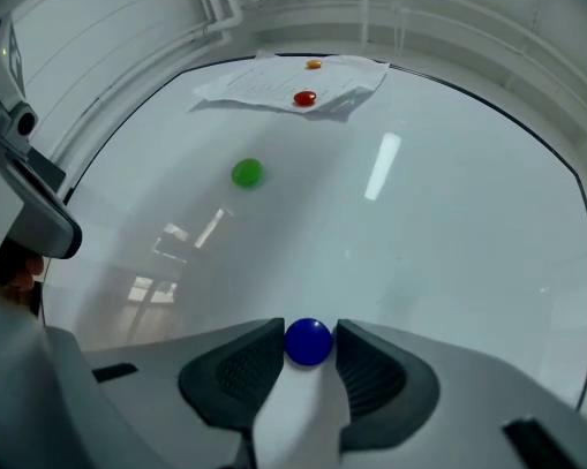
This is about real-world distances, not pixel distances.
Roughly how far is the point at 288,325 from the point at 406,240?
105 mm

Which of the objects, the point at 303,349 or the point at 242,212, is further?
the point at 242,212

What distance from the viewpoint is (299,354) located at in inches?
4.11

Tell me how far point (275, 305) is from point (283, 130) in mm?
182

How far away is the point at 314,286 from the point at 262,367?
60 millimetres

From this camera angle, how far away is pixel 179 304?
12.9cm

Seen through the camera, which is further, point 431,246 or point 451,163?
point 451,163

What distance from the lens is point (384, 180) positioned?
13.7 centimetres

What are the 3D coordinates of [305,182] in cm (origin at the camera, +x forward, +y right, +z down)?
(15.0, 1.0, -4.6)

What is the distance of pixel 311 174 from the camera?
6.00 inches

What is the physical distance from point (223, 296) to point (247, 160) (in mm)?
124

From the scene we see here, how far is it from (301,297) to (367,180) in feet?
0.36

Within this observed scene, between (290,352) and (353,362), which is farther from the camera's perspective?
(290,352)

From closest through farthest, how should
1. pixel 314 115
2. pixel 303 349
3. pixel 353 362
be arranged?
pixel 353 362, pixel 303 349, pixel 314 115

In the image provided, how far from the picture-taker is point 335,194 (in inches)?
5.54

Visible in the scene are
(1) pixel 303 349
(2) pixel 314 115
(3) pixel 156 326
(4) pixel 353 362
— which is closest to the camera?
(4) pixel 353 362

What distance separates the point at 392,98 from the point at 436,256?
22.0cm

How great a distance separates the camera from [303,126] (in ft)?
0.59

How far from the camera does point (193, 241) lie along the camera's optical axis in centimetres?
14.9

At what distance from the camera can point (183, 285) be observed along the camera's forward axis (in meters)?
0.14

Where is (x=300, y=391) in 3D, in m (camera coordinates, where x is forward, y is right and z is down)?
(0.092, 0.003, 0.103)

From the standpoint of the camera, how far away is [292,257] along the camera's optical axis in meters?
0.13

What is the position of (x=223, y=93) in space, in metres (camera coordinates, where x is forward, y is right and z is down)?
(0.255, -0.129, -0.252)
